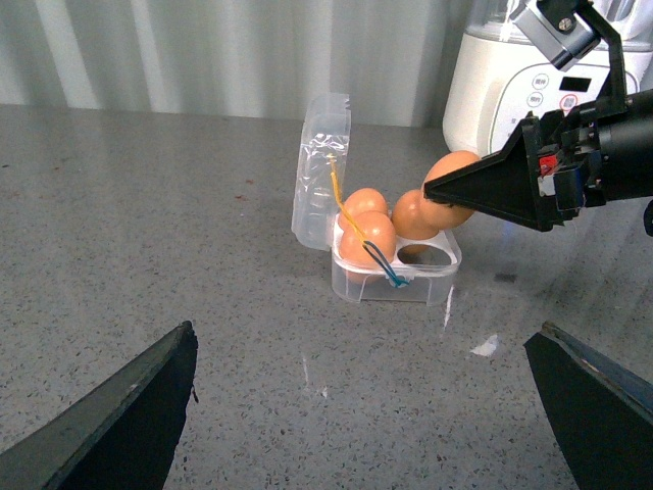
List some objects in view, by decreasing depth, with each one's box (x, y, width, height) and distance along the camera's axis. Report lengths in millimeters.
white kitchen appliance: [443, 0, 210, 157]; 458 mm
clear plastic egg carton: [332, 219, 129, 86]; 299 mm

